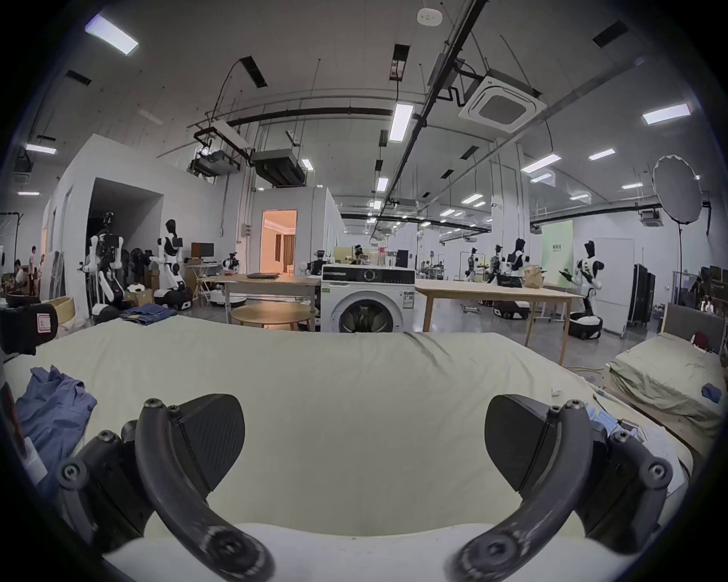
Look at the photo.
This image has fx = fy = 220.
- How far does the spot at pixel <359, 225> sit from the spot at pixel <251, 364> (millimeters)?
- Approx. 8381 millimeters.
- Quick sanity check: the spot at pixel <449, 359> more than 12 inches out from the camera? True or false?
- True.
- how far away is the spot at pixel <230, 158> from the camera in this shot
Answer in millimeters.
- Approx. 4317 millimeters.
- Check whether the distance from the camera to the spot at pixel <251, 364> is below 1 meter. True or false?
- True.
